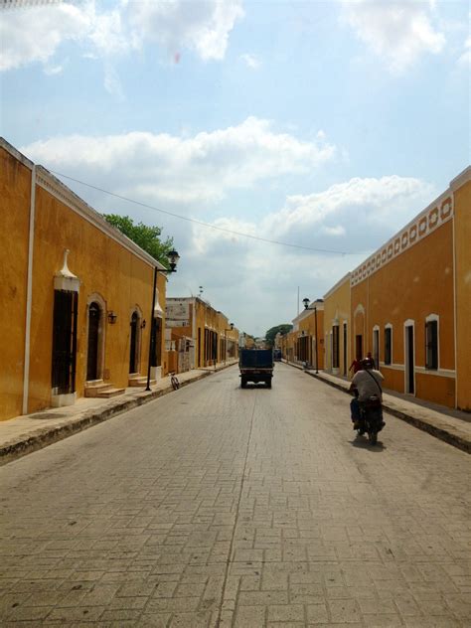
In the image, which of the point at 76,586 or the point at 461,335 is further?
the point at 461,335

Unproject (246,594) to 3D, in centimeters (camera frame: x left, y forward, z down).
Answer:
(-7, 341, 181)

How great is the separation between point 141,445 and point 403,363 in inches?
491

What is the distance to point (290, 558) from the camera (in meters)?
4.01

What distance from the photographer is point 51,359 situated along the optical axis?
1268 centimetres

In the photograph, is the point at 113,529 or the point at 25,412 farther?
the point at 25,412

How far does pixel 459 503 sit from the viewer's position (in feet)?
18.6

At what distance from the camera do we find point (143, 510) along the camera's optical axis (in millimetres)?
5277

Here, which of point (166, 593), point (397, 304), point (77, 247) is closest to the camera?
point (166, 593)

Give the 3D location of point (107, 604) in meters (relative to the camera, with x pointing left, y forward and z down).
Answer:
(0.80, 3.30, 1.81)

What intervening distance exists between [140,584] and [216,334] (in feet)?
178

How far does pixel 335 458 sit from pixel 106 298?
11342mm

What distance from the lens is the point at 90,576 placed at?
3715mm

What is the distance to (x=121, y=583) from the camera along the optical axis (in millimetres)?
3592

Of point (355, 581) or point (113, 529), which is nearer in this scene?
point (355, 581)

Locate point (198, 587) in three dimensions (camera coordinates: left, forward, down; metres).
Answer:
(0.25, 3.51, 1.82)

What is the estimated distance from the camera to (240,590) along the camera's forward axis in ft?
11.4

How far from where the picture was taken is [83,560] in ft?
13.1

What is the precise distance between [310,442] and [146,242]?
44.5 m

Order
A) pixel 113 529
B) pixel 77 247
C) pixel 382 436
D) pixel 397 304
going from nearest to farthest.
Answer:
pixel 113 529
pixel 382 436
pixel 77 247
pixel 397 304

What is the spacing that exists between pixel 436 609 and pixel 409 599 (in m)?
0.17

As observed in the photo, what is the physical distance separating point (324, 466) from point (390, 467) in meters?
0.93

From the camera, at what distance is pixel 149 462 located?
24.8ft
